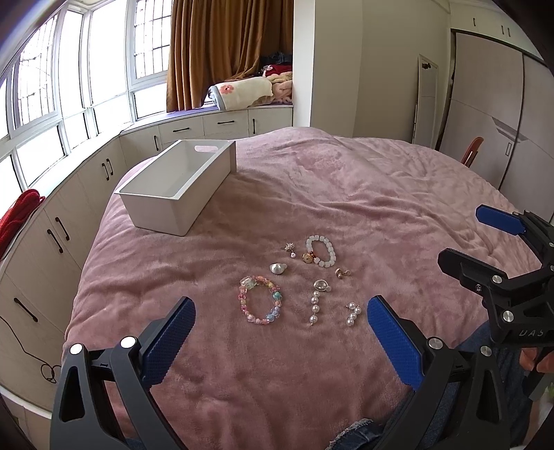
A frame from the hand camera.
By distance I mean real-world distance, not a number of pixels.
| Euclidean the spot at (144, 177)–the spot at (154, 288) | 28 cm |
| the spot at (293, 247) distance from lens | 39 cm |
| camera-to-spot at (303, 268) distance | 36 cm |
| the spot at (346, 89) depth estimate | 119 cm |
